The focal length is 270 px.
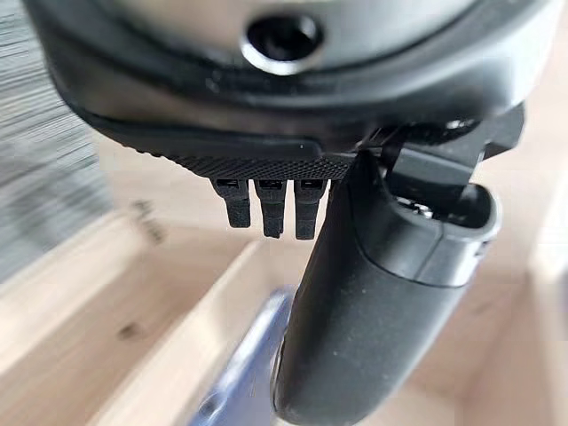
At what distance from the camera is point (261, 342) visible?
15.96 inches

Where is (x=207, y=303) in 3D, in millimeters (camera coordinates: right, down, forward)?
(-115, 102, 348)

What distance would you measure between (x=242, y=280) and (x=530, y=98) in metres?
0.379

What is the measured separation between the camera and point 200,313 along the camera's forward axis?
340 mm

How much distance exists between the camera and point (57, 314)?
0.454m

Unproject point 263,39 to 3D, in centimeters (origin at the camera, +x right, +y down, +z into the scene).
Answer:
(-0.5, -3.0, 4.4)

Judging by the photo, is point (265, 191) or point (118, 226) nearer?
point (265, 191)

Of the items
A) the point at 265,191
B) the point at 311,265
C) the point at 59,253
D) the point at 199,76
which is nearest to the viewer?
the point at 199,76

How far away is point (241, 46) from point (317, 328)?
0.064m

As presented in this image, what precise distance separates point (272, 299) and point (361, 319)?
409 millimetres

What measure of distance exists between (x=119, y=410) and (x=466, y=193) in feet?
1.131

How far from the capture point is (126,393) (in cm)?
26.7

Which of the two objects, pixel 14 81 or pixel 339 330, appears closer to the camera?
pixel 339 330

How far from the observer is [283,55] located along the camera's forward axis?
0.151 feet

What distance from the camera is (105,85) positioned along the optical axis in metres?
0.049

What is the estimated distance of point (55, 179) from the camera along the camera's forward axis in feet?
1.835

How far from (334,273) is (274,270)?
0.406m

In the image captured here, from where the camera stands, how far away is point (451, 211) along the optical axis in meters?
0.061

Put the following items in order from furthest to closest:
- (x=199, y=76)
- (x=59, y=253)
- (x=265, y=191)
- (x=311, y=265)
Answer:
(x=59, y=253), (x=265, y=191), (x=311, y=265), (x=199, y=76)

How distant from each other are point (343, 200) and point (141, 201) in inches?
21.34

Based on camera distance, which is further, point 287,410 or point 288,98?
point 287,410

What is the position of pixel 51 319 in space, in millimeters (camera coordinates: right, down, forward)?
(-407, 158, 445)

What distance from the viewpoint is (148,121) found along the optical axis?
0.181ft
